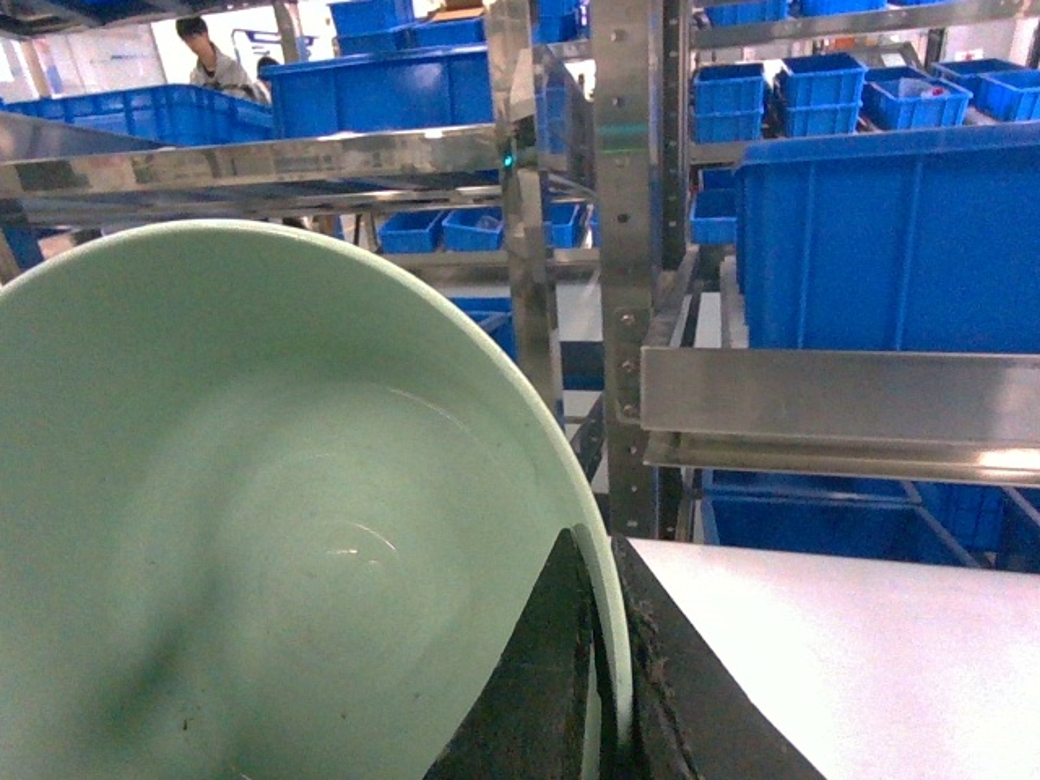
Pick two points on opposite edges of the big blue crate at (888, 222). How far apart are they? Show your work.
Actual size ≈ 15.2 cm
Opposite edges: (888, 134), (888, 348)
Apparent size = 348 − 134 = 214 px
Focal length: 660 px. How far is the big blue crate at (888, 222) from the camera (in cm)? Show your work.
Distance = focal length × actual size / apparent size = 660 × 15.2 / 214 = 46.9 cm
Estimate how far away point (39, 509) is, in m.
0.116
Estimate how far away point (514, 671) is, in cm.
7.0
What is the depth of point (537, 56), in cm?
56.4
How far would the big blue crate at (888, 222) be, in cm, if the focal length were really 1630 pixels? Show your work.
Distance = focal length × actual size / apparent size = 1630 × 15.2 / 214 = 115.8 cm
